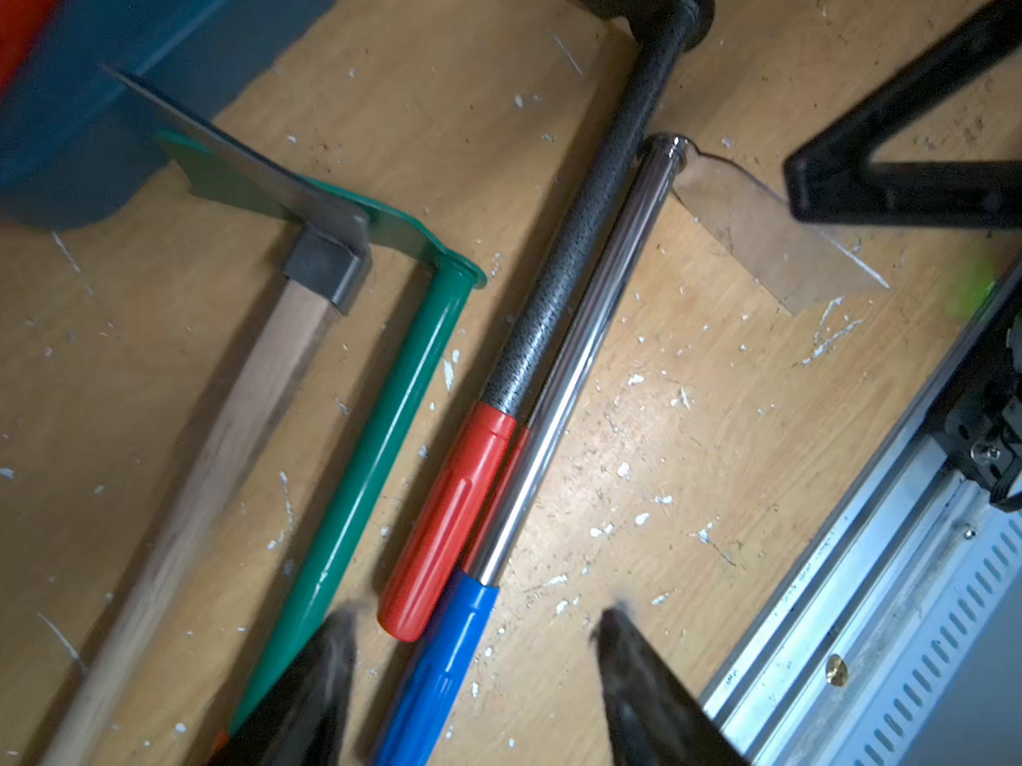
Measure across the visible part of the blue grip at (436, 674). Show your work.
Physical span ≈ 2.7 cm
Opposite edges: (409, 663), (461, 685)
Span in the image = √((461 − 409)² + (685 − 663)²) = 56 px
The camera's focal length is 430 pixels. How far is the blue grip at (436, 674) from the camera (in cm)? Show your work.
Depth = focal length × physical span ÷ span in the image = 430 × 2.7 ÷ 56 = 20.7 cm
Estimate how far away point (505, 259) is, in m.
0.242
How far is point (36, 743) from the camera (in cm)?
19.7
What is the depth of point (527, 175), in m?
0.244
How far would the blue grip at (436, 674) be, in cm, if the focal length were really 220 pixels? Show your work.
Depth = focal length × physical span ÷ span in the image = 220 × 2.7 ÷ 56 = 10.6 cm
